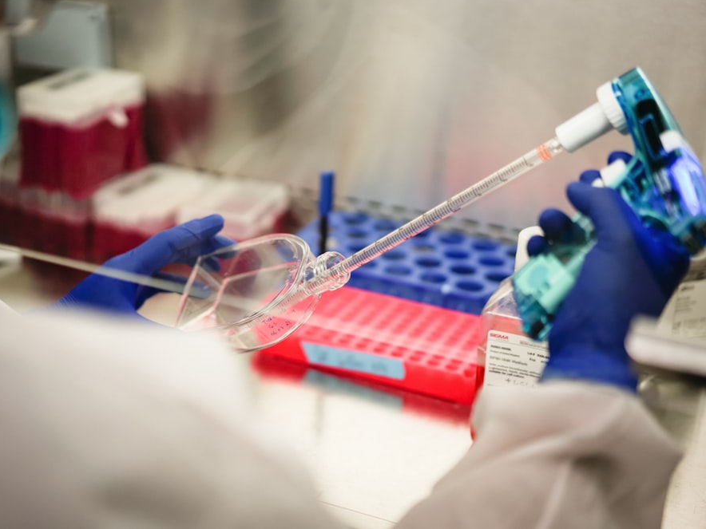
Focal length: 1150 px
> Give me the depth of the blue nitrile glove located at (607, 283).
About 797 mm.
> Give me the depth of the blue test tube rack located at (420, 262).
About 1143 mm.
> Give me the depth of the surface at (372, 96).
About 1181 mm.
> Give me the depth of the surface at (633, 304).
About 798 mm.
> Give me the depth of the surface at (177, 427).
About 657 mm.
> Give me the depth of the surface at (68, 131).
About 1220 mm.
